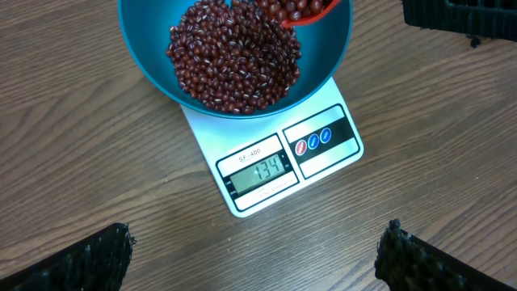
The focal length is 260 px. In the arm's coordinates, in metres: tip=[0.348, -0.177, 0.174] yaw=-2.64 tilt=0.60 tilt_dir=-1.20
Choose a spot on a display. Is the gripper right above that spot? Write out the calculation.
Display: at (262, 170)
Spot straight below the gripper: (243, 203)
Offset right in the picture ~ 0.019 m
Offset up in the picture ~ 0.032 m
Picture right, in the arm's axes = (cos(yaw), sin(yaw)) = (cos(-2.64), sin(-2.64)) = (-0.877, -0.481)
Picture up, in the arm's axes = (-sin(yaw), cos(yaw)) = (0.481, -0.877)
Move = offset right * picture right + offset up * picture up = 0.019 * (-0.877, -0.481) + 0.032 * (0.481, -0.877) = (-0.001, -0.037) m
New position = tip + move = (0.348, -0.177) + (-0.001, -0.037) = (0.347, -0.214) m
Distance to move = sqrt((-0.001)**2 + (-0.037)**2) = 0.037 m
Lined up (within 0.02 m)? 0.037 >= 0.02, so no
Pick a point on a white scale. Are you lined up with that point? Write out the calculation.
White scale: at (270, 153)
Spot straight below the gripper: (243, 203)
Offset right in the picture ~ 0.026 m
Offset up in the picture ~ 0.049 m
Picture right, in the arm's axes = (cos(yaw), sin(yaw)) = (cos(-2.64), sin(-2.64)) = (-0.877, -0.481)
Picture up, in the arm's axes = (-sin(yaw), cos(yaw)) = (0.481, -0.877)
Move = offset right * picture right + offset up * picture up = 0.026 * (-0.877, -0.481) + 0.049 * (0.481, -0.877) = (0.001, -0.055) m
New position = tip + move = (0.348, -0.177) + (0.001, -0.055) = (0.349, -0.232) m
Distance to move = sqrt(0.001**2 + (-0.055)**2) = 0.055 m
Lined up (within 0.02 m)? 0.055 >= 0.02, so no
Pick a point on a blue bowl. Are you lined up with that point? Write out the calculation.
Blue bowl: at (148, 16)
Spot straight below the gripper: (243, 203)
Offset right in the picture ~ -0.081 m
Offset up in the picture ~ 0.153 m
Picture right, in the arm's axes = (cos(yaw), sin(yaw)) = (cos(-2.64), sin(-2.64)) = (-0.877, -0.481)
Picture up, in the arm's axes = (-sin(yaw), cos(yaw)) = (0.481, -0.877)
Move = offset right * picture right + offset up * picture up = -0.081 * (-0.877, -0.481) + 0.153 * (0.481, -0.877) = (0.145, -0.095) m
New position = tip + move = (0.348, -0.177) + (0.145, -0.095) = (0.493, -0.272) m
Distance to move = sqrt(0.145**2 + (-0.095)**2) = 0.173 m
Lined up (within 0.02 m)? 0.173 >= 0.02, so no
